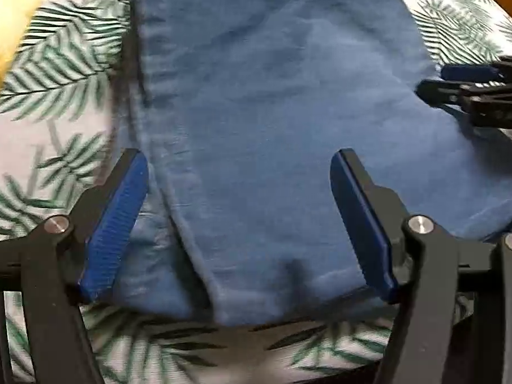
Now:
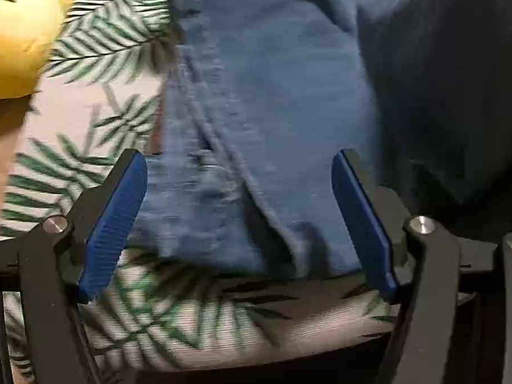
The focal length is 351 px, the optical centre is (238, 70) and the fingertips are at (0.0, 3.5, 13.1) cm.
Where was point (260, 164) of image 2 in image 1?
[195, 210]
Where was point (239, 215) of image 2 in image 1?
[169, 263]
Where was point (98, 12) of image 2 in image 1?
[49, 40]
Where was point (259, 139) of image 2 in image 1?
[199, 182]
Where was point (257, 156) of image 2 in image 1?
[194, 201]
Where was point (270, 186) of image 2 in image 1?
[205, 233]
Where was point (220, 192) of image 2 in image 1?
[150, 240]
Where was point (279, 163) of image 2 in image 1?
[218, 208]
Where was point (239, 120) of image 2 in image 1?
[183, 160]
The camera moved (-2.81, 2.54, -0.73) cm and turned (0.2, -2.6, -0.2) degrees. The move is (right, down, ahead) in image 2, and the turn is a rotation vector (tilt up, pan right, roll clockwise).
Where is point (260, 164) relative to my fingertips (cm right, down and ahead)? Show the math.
Match in image 1: (195, 210)
Lens distortion: too large to triangulate
Estimated depth ~ 15.4 cm
Right of the camera ~ 1.0 cm
Down from the camera ~ 4.3 cm
From the fingertips = (right, down, depth) - fingertips = (1.0, 4.3, 15.4) - (0.0, 3.5, 13.1) = (1.0, 0.8, 2.3) cm
Would closing now pinch that exact spot? no
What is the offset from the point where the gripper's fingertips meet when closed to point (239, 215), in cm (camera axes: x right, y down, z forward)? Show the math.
Match in image 1: (169, 263)
Lens distortion: too large to triangulate
Estimated depth ~ 13.6 cm
Right of the camera ~ 0.0 cm
Down from the camera ~ 6.0 cm
From the fingertips = (right, down, depth) - fingertips = (0.0, 6.0, 13.6) - (0.0, 3.5, 13.1) = (0.0, 2.5, 0.5) cm
Would closing now pinch that exact spot? no
